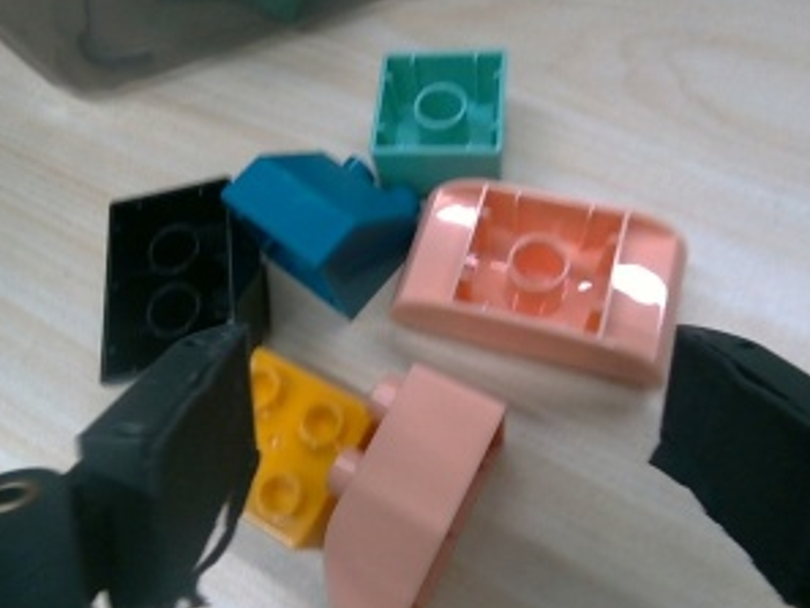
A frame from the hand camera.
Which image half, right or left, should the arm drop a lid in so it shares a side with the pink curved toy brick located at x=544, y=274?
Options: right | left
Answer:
right
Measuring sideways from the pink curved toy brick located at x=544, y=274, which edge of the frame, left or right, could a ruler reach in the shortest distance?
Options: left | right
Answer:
right
